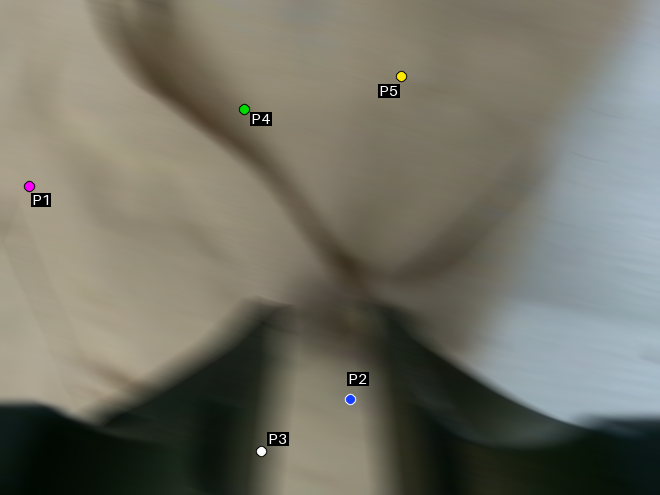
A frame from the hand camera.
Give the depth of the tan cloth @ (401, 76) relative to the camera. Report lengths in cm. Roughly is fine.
Approximately 14cm.
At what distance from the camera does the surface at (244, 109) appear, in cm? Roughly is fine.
It's about 16cm away.
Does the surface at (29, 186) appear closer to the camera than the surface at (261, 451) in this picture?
Nope.
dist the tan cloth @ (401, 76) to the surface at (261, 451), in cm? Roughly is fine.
Around 9cm, point to point.
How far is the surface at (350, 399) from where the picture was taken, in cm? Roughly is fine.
It's about 18cm away.
